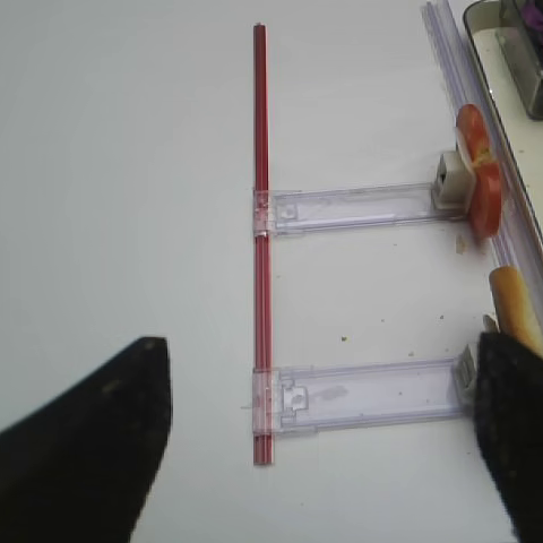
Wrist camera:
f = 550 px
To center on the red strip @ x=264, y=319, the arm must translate left.
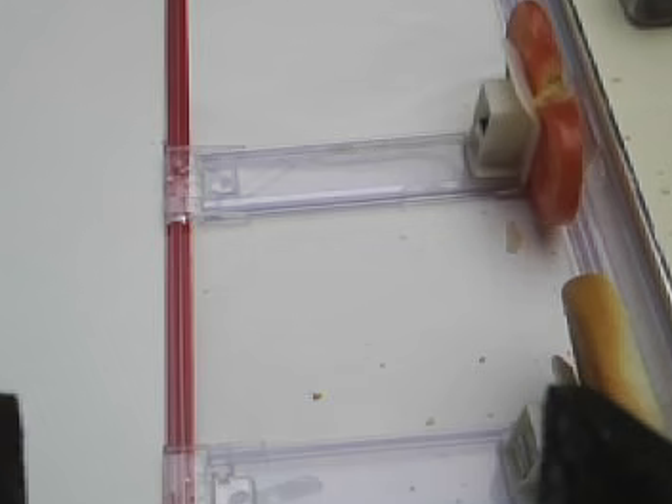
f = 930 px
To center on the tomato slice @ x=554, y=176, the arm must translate right.
